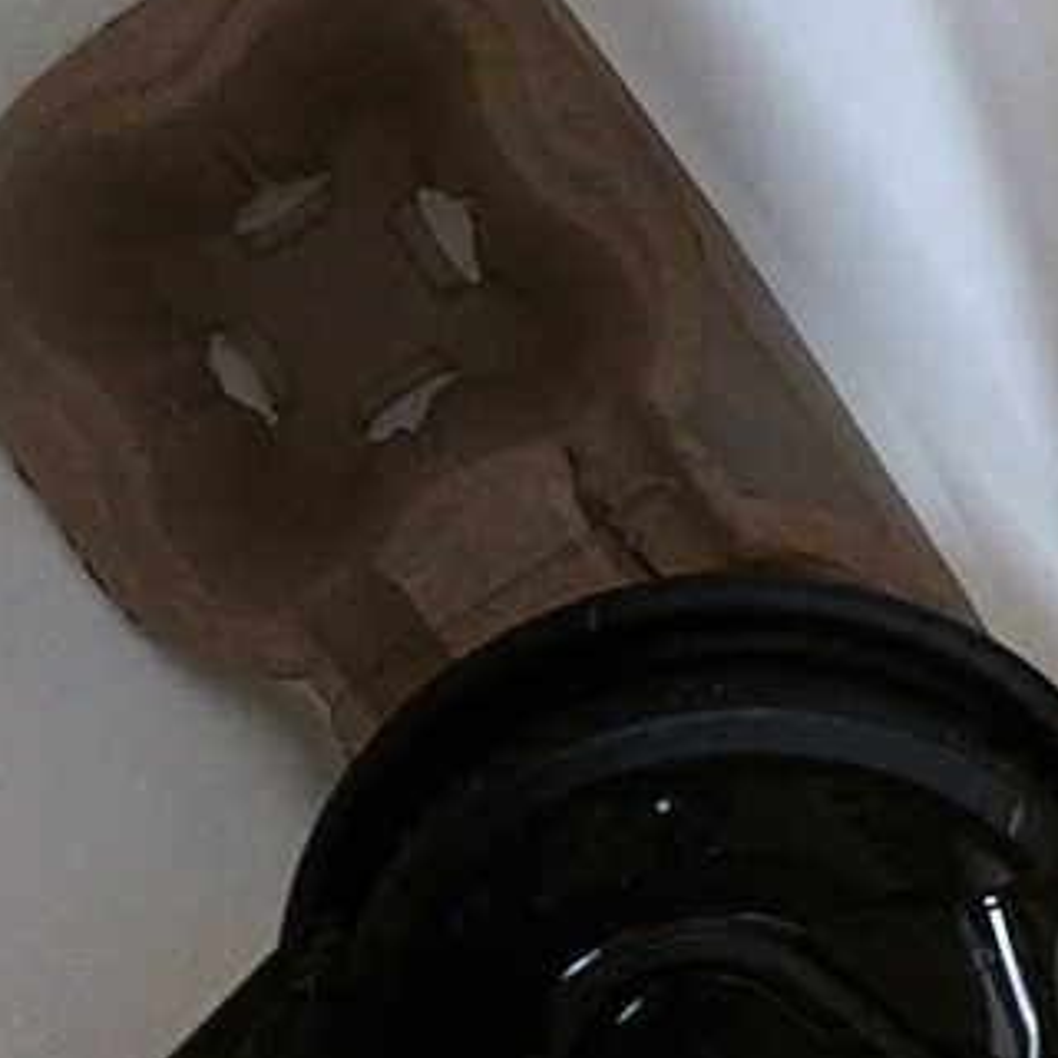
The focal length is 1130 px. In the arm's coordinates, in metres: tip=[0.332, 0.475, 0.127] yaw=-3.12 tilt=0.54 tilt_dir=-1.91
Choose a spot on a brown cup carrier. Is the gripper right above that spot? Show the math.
Brown cup carrier: pixel (348, 328)
Going straight down, the gripper lands at: (584, 731)
Offset right in the image ≈ -0.042 m
Offset up in the image ≈ 0.076 m
Image right, in the arm's axes = (cos(yaw), sin(yaw)) = (cos(-3.12), sin(-3.12)) = (-1.000, -0.022)
Image up, in the arm's axes = (-sin(yaw), cos(yaw)) = (0.022, -1.000)
Move = offset right × image right + offset up × image up = -0.042 × (-1.000, -0.022) + 0.076 × (0.022, -1.000) = (0.044, -0.075) m
Goal = tip + move = (0.332, 0.475) + (0.044, -0.075) = (0.376, 0.400) m
Distance to move = √(0.044² + (-0.075)²) = 0.087 m
Lined up (within 0.02 m)? 0.087 ≥ 0.02, so no
